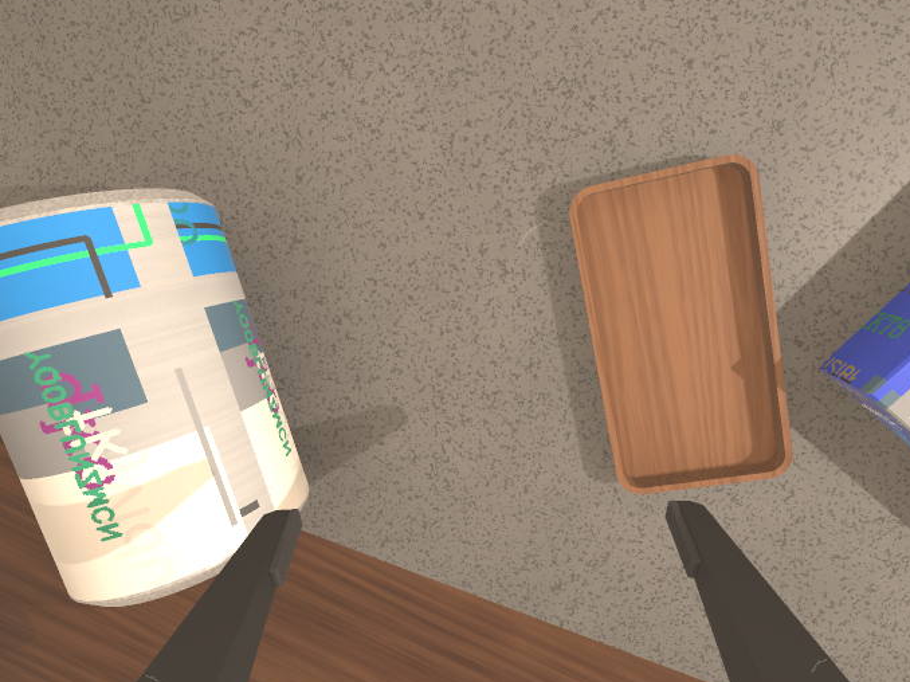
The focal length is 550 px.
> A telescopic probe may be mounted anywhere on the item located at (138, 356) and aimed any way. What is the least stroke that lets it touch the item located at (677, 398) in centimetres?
10
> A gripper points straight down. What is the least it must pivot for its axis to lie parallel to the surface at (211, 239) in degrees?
7
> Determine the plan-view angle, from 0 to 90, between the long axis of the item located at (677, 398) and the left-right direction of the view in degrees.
77
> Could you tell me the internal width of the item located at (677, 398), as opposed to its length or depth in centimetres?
5
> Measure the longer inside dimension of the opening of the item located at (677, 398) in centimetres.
10
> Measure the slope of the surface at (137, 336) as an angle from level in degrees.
46
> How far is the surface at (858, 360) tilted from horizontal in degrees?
90
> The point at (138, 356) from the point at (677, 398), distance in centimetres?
16
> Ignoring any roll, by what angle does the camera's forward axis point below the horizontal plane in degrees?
74
